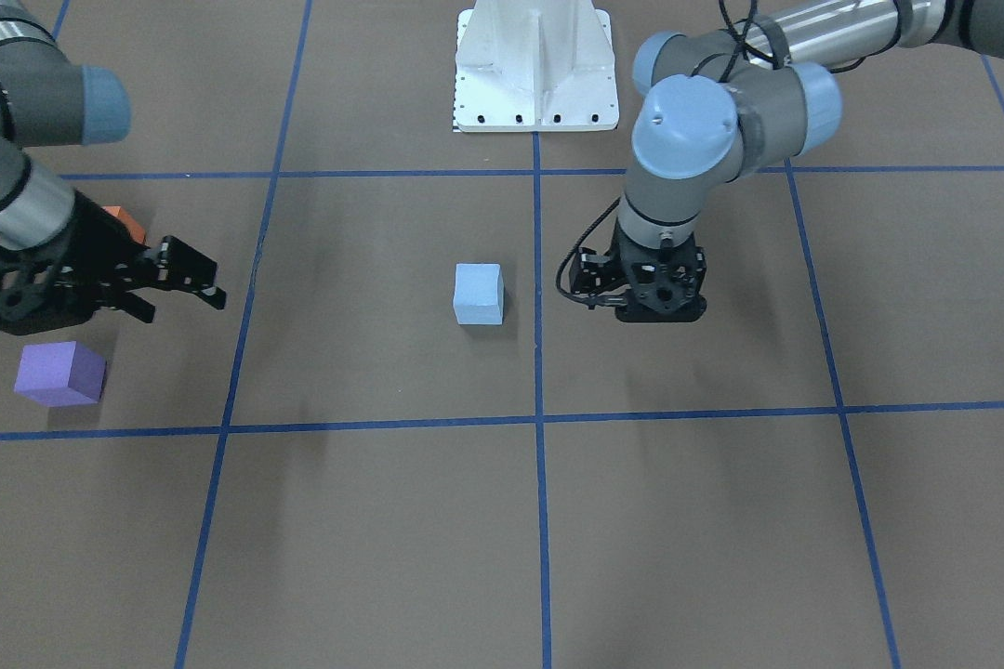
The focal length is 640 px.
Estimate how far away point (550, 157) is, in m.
1.008
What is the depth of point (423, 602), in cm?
74.1
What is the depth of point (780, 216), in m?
0.989
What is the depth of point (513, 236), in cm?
95.1
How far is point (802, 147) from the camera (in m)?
0.561
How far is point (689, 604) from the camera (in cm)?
75.0
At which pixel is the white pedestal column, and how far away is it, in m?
(521, 65), 0.998 m
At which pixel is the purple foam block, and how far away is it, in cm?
(49, 374), 76.4 cm
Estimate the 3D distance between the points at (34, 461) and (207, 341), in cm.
23.4
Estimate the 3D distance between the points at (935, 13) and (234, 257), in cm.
94.5
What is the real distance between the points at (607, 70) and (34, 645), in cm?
107.4
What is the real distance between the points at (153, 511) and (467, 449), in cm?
37.3
